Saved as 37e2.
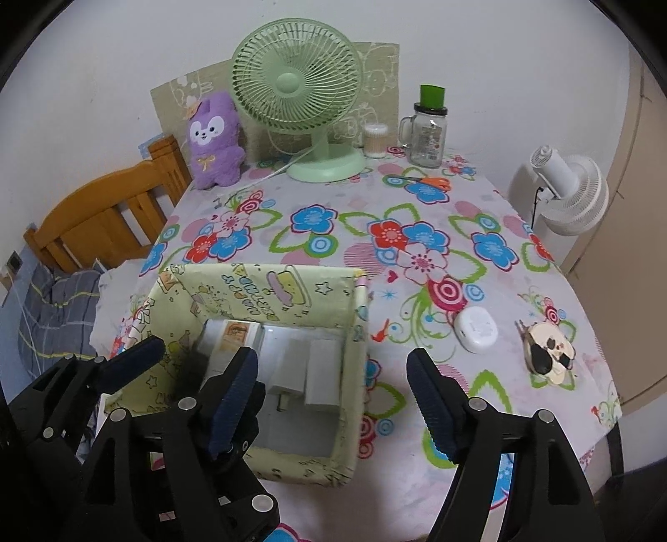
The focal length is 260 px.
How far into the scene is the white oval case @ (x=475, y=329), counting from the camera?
~23.5 cm.

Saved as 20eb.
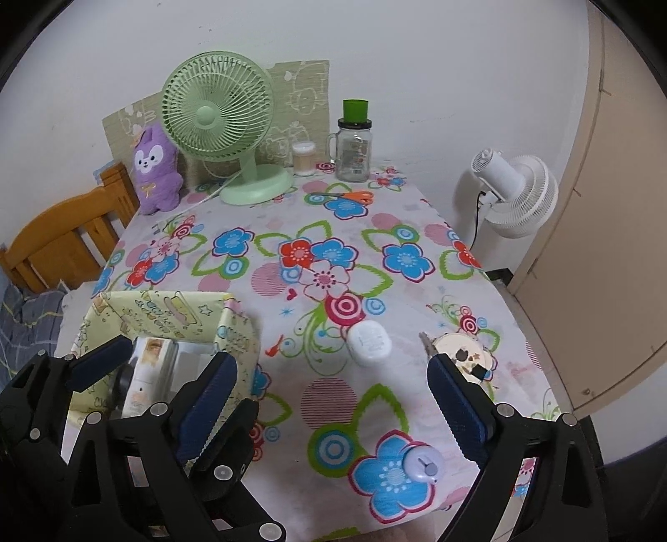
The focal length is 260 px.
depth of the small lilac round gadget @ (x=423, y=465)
~18.6 cm.

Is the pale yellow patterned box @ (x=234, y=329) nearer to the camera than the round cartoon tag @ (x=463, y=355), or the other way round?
The pale yellow patterned box.

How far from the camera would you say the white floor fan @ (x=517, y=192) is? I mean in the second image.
~55.6 cm.

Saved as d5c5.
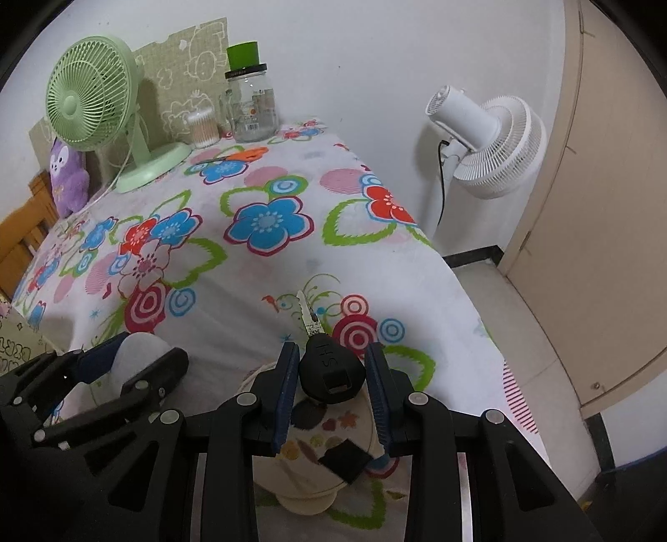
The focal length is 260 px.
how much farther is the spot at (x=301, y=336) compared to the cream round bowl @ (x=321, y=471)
~5.5 cm.

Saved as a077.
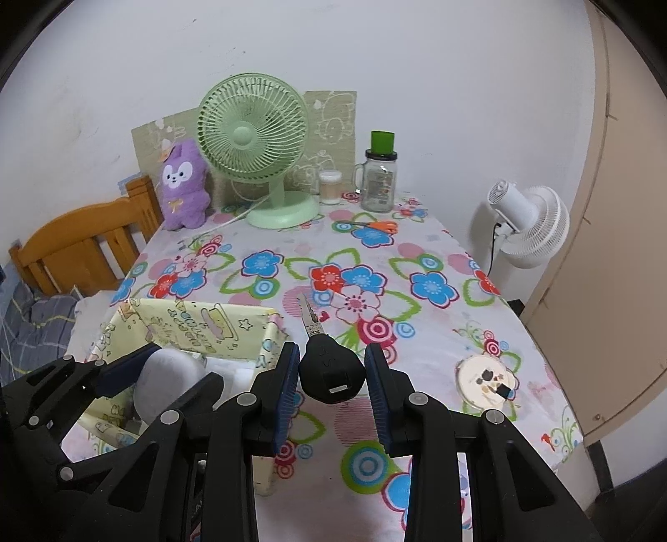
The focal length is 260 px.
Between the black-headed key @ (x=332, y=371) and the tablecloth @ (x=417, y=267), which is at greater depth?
The tablecloth.

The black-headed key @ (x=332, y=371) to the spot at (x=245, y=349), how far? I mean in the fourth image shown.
~17.4 cm.

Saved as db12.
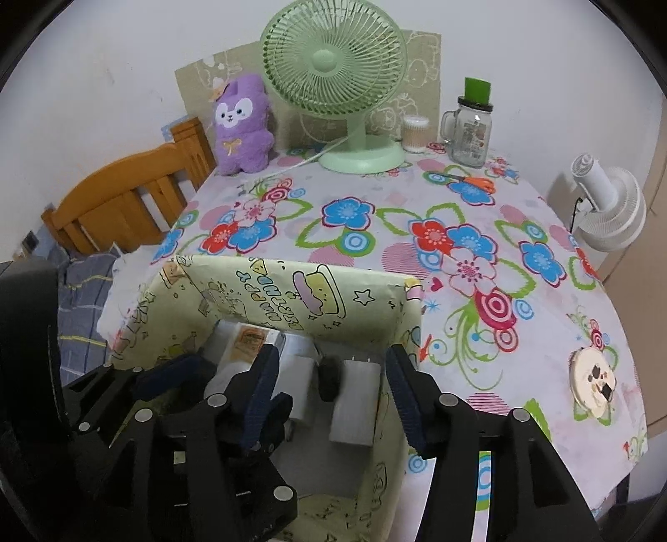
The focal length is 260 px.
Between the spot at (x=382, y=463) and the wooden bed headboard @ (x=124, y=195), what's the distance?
~88.2 cm.

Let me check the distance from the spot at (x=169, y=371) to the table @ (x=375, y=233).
~27.4 cm.

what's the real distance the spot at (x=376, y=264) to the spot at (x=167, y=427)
~25.7 cm.

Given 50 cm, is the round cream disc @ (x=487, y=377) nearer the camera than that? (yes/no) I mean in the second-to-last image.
Yes.

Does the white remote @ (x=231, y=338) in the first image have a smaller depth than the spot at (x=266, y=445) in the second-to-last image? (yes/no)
No.

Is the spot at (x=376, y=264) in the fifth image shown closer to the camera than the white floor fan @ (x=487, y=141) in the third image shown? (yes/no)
Yes.

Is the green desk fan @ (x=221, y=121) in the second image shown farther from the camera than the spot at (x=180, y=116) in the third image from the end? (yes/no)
No.

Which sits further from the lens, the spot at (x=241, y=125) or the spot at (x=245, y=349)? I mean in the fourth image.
The spot at (x=241, y=125).

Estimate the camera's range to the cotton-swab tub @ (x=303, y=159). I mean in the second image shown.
~54.2 cm.

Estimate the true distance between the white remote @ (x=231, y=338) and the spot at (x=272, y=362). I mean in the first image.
~4.8 cm.

